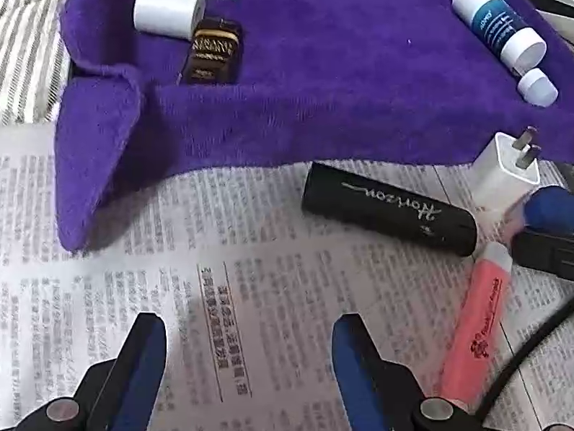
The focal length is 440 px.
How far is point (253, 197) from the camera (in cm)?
18.1
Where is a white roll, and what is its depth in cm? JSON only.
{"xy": [168, 7], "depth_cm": 20.3}
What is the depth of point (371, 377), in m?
0.09
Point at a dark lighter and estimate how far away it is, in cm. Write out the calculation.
Location: (213, 61)
Edge pixels: (190, 48), (240, 59)
Size in pixels = √((240 - 190)² + (59 - 48)²) = 51 px
Actual size ≈ 2.5 cm
Distance from the camera = focal length × actual size / size in pixels = 440 × 2.5 / 51 = 21.6 cm
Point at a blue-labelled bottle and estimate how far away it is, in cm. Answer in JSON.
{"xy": [498, 23], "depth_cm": 25.4}
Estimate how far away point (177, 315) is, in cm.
15.0
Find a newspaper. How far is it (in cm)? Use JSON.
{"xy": [40, 260], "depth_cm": 15.1}
